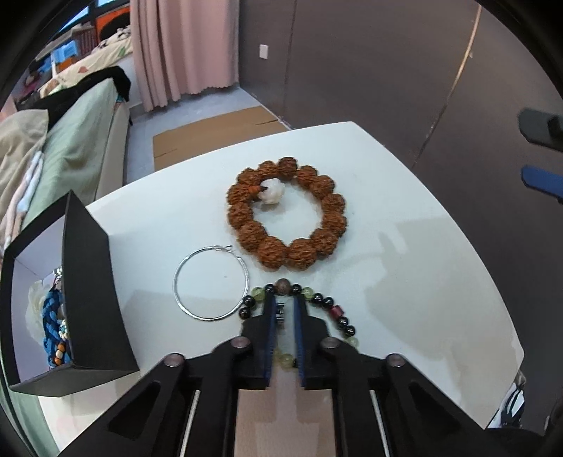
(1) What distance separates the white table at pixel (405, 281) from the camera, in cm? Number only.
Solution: 13.8
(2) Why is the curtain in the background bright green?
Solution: The curtain isn't bright green; it is pale pink.
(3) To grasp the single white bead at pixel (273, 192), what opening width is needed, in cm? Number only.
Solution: 1.8
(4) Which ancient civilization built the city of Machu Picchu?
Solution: The Inca
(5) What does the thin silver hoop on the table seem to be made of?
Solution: Shiny metal
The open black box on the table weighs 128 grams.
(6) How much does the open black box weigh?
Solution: The open black box weighs 128 grams.
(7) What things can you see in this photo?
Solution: There is a brown beaded bracelet, a thin silver hoop, a bracelet of dark and pale beads, and an open black box on a white table, with a pink curtain and a bed behind.
